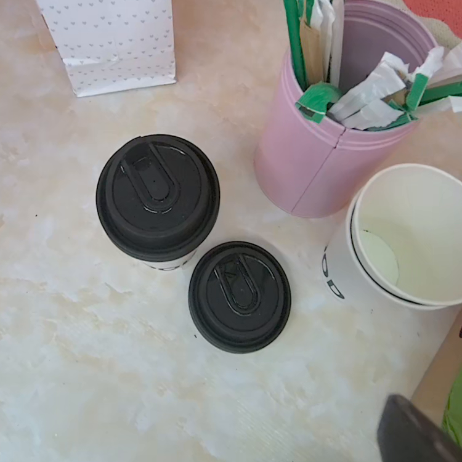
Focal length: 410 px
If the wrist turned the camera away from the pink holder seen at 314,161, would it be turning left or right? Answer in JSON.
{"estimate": "left"}
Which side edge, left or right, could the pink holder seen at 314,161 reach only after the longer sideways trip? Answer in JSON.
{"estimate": "left"}
